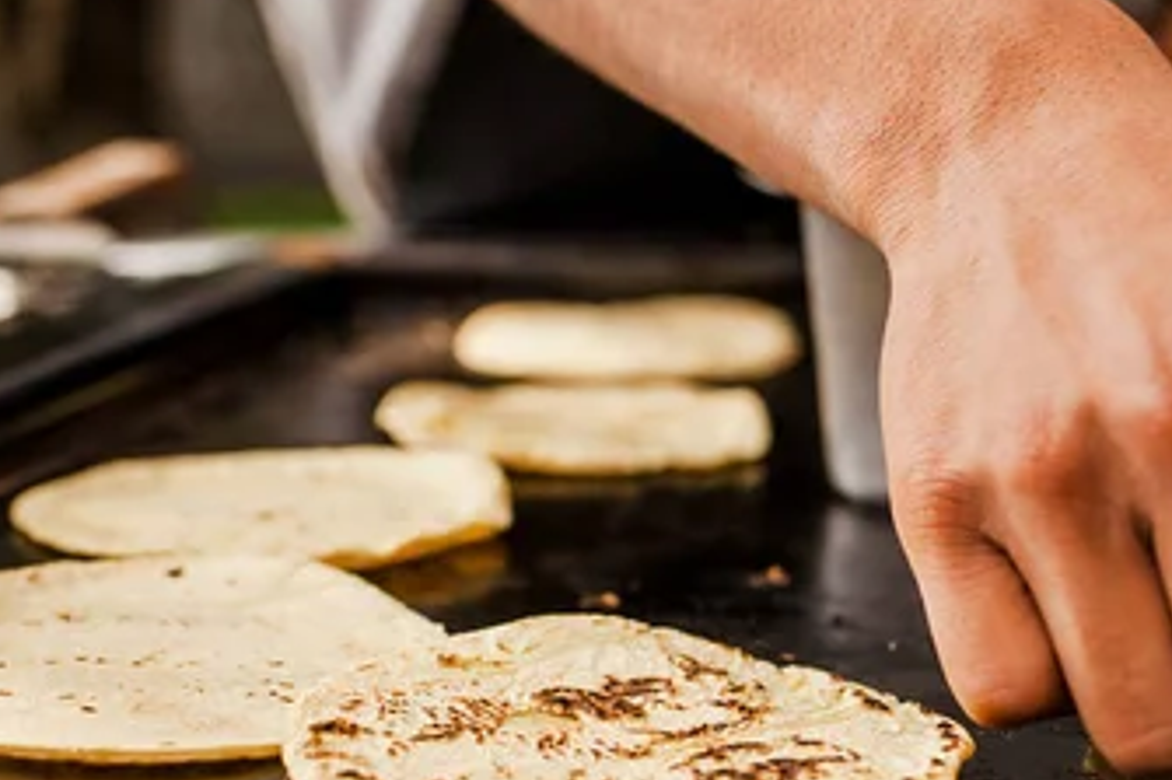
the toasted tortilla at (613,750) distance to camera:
75.9 cm
